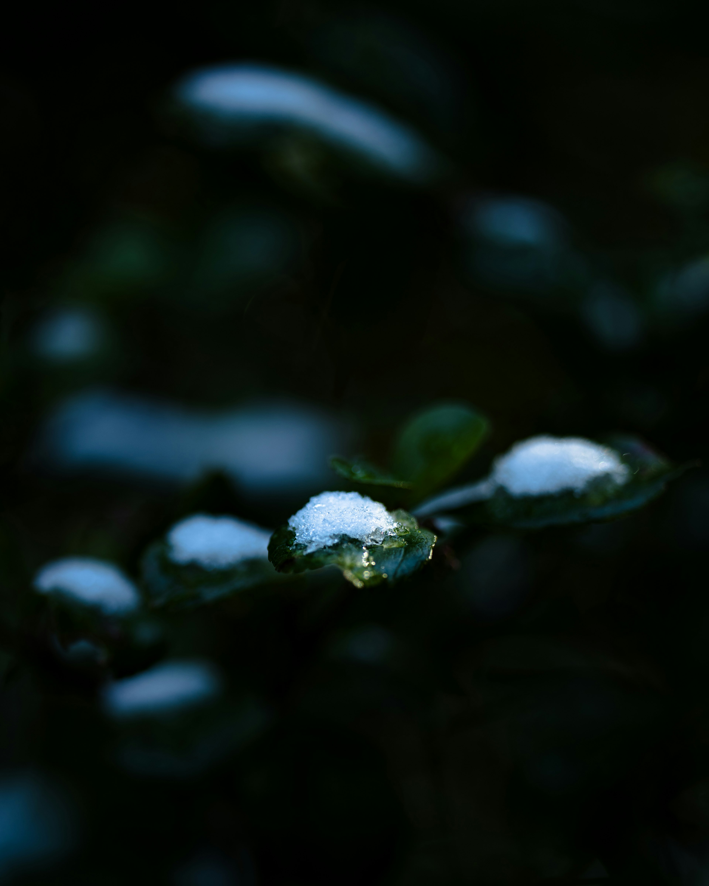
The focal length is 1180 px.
> In this image, is the white snow clump @ (305, 113) over 52 cm away from the camera? Write 1 for yes and 0 for no.
0
> Depth estimate for the glossy leaf @ (359, 555), please. (in cm)
13.5 cm.
> I need to know if the green leaf @ (565, 501) is closer than 8.1 cm to the camera. Write 1 for yes and 0 for no.
0
> What's the z-distance of the spot at pixel (343, 678) from the camera? (in cm)
20.8 cm.
